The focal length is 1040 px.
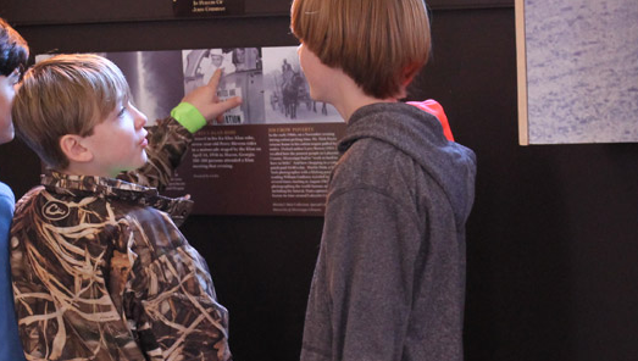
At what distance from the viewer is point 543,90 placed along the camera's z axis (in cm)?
221

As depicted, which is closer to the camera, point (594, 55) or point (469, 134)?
point (594, 55)

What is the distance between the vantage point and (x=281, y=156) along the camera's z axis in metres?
2.71

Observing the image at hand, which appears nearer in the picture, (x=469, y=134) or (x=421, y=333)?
(x=421, y=333)

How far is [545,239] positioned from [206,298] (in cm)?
95

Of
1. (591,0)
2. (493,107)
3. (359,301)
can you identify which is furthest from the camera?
(493,107)

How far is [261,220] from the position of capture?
9.10 feet

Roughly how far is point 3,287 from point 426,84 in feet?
3.75

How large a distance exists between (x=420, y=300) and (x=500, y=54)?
92cm

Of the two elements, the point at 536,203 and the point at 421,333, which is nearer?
the point at 421,333

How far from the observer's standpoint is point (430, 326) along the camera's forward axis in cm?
187

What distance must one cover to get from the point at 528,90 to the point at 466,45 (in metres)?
0.40

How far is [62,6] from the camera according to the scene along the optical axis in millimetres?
2839

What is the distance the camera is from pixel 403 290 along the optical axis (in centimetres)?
180

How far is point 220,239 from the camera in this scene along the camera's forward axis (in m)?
2.81

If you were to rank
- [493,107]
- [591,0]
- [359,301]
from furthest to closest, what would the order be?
[493,107] → [591,0] → [359,301]

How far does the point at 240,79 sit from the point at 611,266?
1.03 m

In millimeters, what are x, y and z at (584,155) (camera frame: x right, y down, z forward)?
(634, -59, 2552)

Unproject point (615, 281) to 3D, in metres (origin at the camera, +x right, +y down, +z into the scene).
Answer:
(0.71, 0.24, 2.55)

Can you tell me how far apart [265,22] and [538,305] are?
0.99 m

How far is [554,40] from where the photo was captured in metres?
2.18

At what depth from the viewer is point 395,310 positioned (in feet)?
5.85

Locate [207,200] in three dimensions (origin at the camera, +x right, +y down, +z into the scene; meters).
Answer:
(-0.30, 0.05, 2.78)
